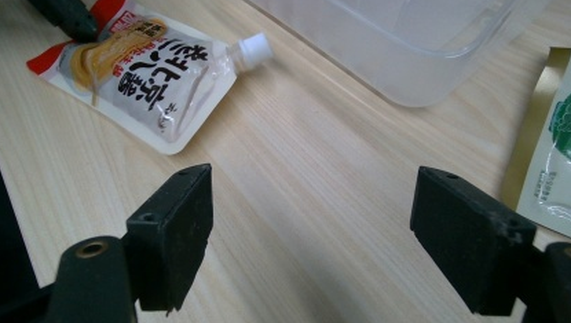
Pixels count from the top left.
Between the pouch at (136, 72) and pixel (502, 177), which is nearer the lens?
Pixel (502, 177).
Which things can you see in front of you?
A pouch with a white cap and Japanese text, a clear plastic container, part of a gold-edged packet and black gripper fingers on a wooden surface.
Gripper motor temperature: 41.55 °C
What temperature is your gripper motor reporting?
41.55 °C
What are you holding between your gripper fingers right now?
Nothing
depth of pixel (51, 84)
22.0 centimeters.
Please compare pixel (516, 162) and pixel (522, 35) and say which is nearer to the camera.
Pixel (516, 162).
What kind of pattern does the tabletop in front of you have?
Light wood grain
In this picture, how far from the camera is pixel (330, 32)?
18.2 centimeters.
